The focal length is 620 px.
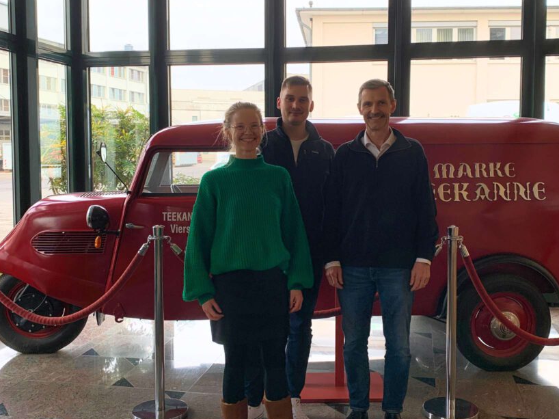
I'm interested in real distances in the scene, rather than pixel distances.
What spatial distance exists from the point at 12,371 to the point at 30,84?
300cm

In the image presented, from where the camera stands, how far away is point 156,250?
3265 millimetres

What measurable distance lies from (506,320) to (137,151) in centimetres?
458

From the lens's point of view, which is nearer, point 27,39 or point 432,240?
point 432,240

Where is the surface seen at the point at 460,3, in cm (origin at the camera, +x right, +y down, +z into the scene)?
(177, -202, 610)

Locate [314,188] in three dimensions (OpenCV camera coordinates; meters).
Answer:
(0.17, -0.10, 2.97)

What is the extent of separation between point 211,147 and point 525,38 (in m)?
3.58

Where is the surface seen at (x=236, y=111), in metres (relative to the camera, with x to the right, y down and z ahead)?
(-0.18, -0.41, 2.58)

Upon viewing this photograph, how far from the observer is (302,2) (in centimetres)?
637

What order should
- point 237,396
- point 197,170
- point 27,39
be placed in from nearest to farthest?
point 237,396, point 197,170, point 27,39

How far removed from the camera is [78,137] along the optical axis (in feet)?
22.1

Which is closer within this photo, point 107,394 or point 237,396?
point 237,396

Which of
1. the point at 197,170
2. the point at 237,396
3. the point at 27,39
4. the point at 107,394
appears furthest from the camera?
the point at 27,39

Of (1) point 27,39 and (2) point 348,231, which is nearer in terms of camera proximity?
(2) point 348,231

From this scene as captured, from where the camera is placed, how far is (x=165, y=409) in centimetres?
335

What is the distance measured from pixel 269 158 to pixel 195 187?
146 cm

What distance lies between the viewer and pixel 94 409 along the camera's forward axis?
3.46 m

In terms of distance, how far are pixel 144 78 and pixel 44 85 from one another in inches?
40.4

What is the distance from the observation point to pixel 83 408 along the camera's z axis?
11.4 ft

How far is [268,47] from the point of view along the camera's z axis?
634 centimetres

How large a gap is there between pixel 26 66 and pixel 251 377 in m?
4.32

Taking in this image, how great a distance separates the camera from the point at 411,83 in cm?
618

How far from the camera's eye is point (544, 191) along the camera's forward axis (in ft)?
13.1
